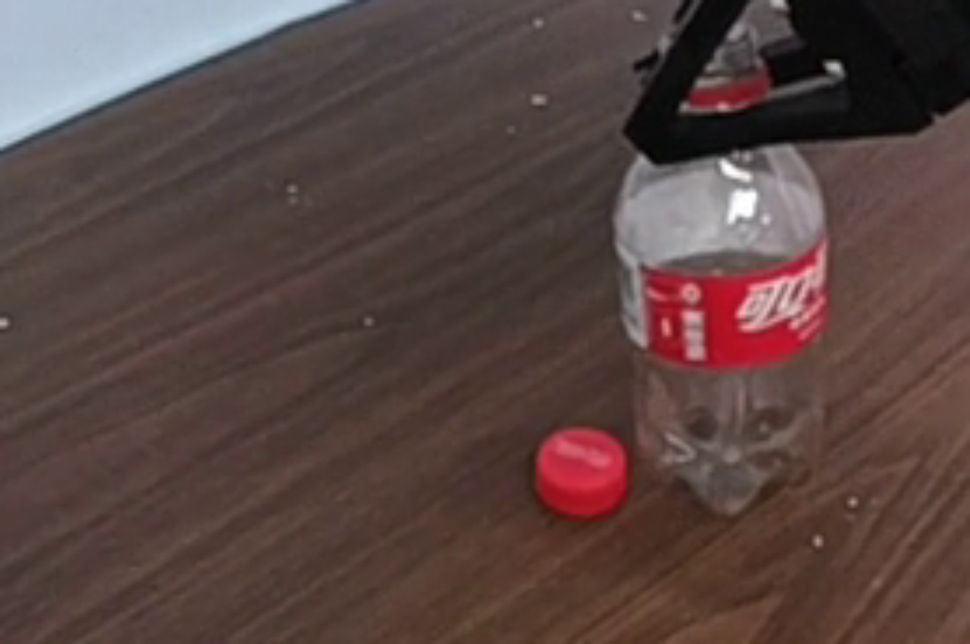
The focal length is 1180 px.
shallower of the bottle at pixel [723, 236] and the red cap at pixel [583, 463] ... The bottle.
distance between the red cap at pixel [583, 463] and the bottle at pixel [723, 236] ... 10 centimeters.
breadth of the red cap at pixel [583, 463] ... 3 centimeters.
